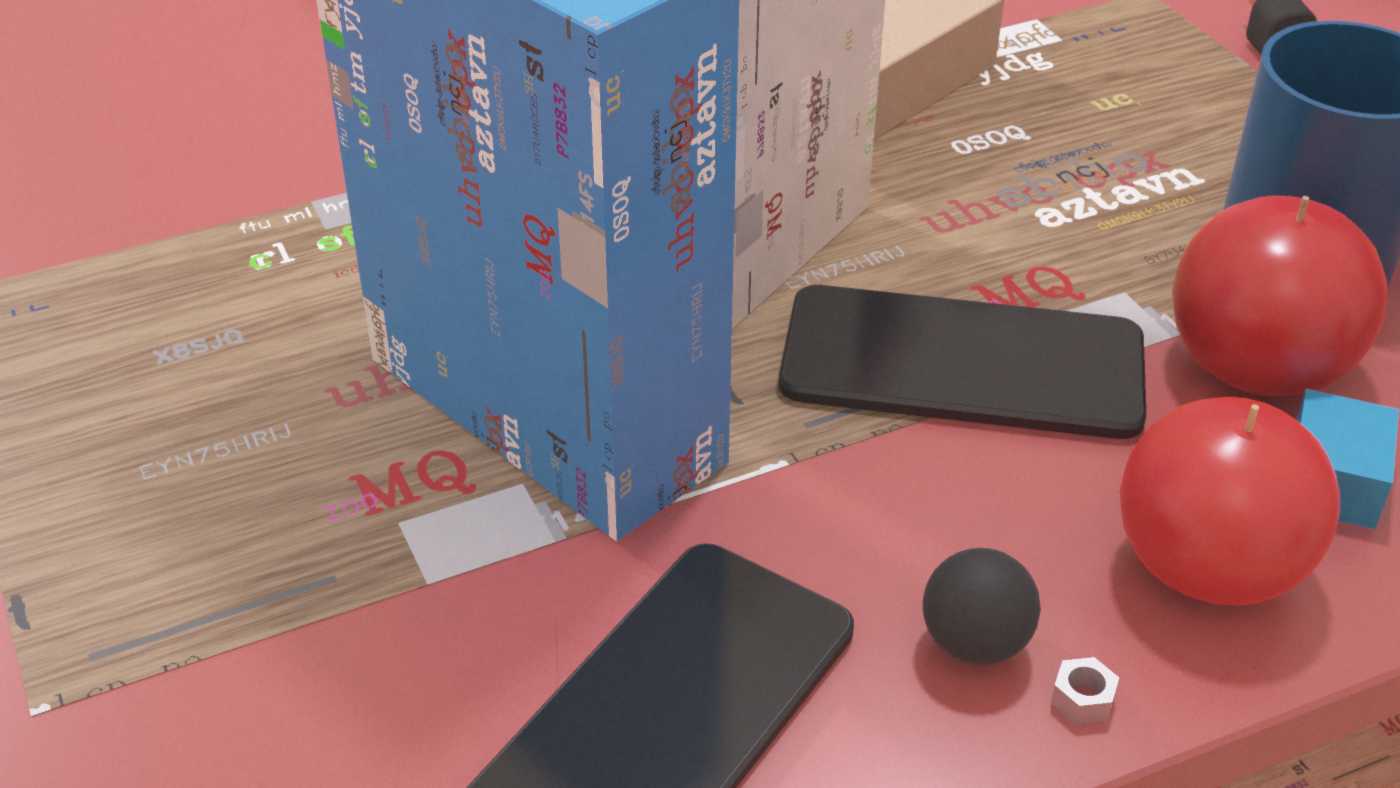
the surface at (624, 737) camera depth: 57 centimeters
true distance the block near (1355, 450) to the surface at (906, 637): 19 centimeters
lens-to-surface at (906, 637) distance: 61 centimeters
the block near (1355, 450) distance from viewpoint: 65 centimeters
